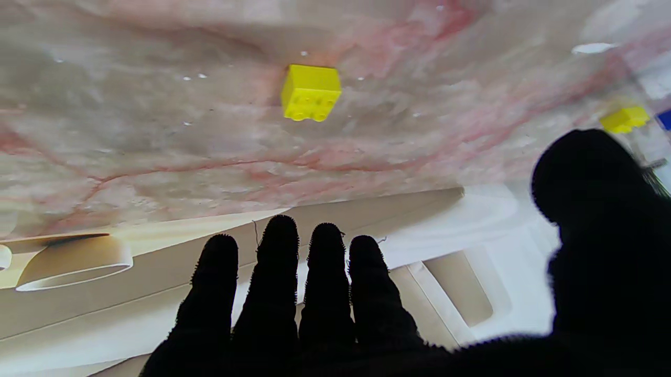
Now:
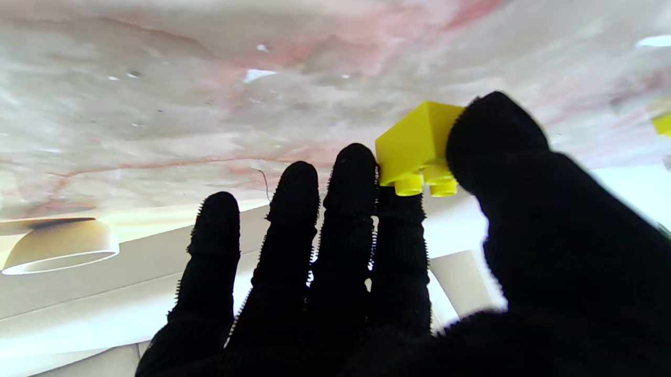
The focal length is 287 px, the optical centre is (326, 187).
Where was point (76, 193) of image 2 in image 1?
[103, 203]
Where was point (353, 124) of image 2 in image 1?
[361, 124]
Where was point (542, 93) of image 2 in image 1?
[509, 94]
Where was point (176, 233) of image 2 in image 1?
[189, 244]
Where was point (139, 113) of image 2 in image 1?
[194, 112]
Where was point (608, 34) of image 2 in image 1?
[549, 43]
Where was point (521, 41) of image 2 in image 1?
[489, 49]
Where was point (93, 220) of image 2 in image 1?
[107, 235]
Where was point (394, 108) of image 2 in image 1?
[395, 108]
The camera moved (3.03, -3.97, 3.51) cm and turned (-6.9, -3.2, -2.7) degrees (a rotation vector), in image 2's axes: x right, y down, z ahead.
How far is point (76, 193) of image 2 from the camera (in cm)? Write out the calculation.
Match in image 1: (103, 203)
Lens distortion: small
With the camera's turn undone = (103, 203) rotated by (6.9, 3.2, 2.7) degrees = (127, 159)
Shift in x = 127 - 76 = 51 px
Pixels from centre = 127 - 326 = -199 px
Depth = (focal length * move right - pixels from centre * move ahead) / shift = (287 * 3.03 - (-199) * 3.51) / 51 = (869.61 - (-698.49)) / 51 = 1568.1 / 51 = 30.7 cm
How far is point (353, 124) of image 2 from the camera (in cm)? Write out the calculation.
Match in image 1: (361, 124)
Lens distortion: small
With the camera's turn undone = (361, 124) rotated by (6.9, 3.2, 2.7) degrees = (383, 88)
Shift in y = 88 - 124 = -36 px
Pixels from centre = 88 - 187 = -99 px
Depth = (focal length * move down - pixels from centre * move ahead) / shift = (287 * (-3.97) - (-99) * 3.51) / (-36) = (-1139.39 - (-347.49)) / (-36) = -791.9 / (-36) = 22.0 cm
